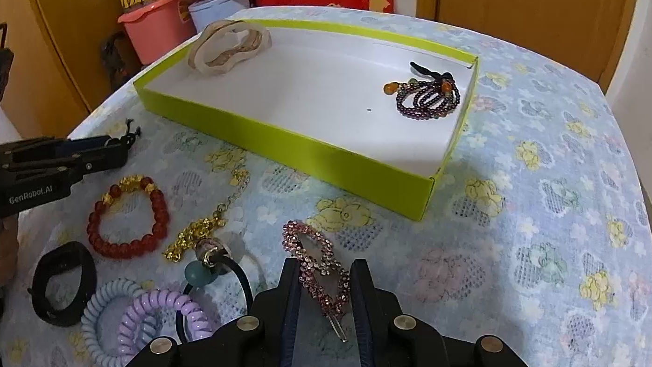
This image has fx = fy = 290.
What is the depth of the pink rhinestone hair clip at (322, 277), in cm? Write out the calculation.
Actual span ≈ 1.9 cm
Edges: (305, 288), (342, 266)
Span in the image = √((342 − 305)² + (288 − 266)²) = 43 px
Depth = focal length × actual span / span in the image = 290 × 1.9 / 43 = 12.8 cm
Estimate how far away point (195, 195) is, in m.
0.166
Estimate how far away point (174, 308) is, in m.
0.114
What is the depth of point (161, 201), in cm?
15.9
